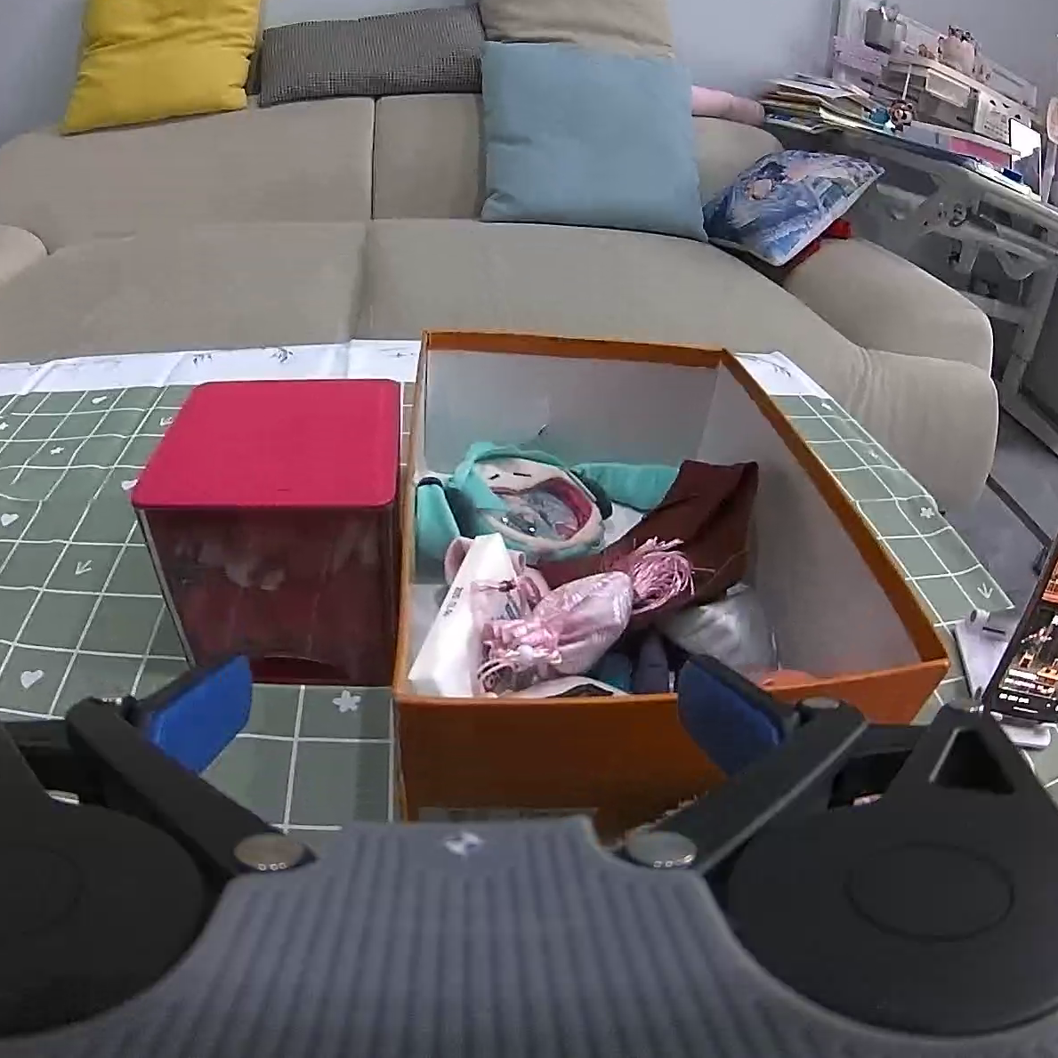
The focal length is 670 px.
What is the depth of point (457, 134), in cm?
119.1
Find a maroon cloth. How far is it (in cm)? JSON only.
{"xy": [707, 509], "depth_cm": 38.7}
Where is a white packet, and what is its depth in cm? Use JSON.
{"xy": [445, 666], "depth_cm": 26.1}
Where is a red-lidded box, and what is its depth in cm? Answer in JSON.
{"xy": [267, 497], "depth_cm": 26.6}
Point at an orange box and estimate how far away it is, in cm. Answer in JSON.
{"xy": [613, 758], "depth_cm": 21.1}
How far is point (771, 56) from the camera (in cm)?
126.2
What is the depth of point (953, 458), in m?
0.85
